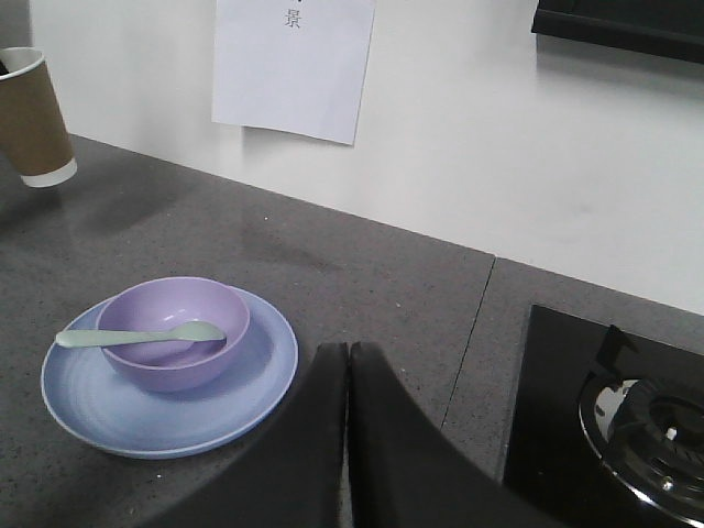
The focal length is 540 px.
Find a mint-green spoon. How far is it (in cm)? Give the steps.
Location: (194, 330)
Edge pixels: (55, 338), (220, 330)
Span in the image = √((220 - 55)² + (338 - 330)²) = 165 px
Actual span ≈ 14.9 cm
Distance from the camera = focal length · actual span / span in the image = 540 · 14.9 / 165 = 48.8 cm
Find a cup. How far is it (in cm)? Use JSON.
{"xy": [35, 143], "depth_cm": 53.8}
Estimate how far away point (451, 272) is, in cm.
72.9
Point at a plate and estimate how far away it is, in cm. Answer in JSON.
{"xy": [125, 420], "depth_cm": 45.7}
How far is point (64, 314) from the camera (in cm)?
57.5
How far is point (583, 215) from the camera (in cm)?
71.0
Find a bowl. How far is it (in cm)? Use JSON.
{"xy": [157, 305], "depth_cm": 55.3}
